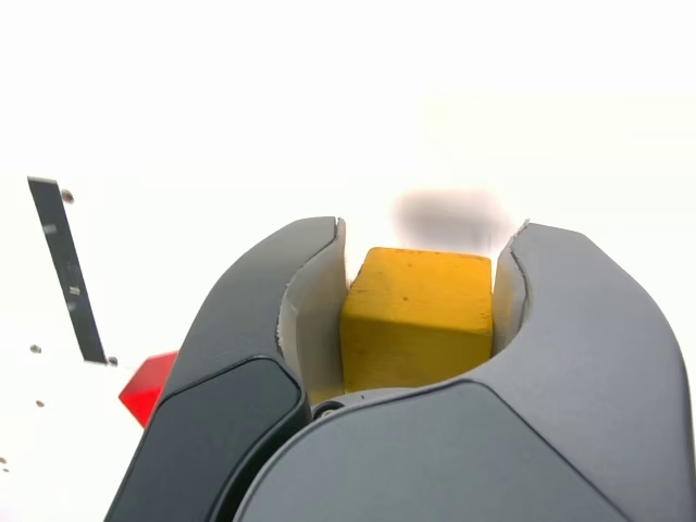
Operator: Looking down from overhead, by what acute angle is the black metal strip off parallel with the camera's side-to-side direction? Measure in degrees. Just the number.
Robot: 86
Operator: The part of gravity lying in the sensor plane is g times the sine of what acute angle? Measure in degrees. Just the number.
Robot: 30
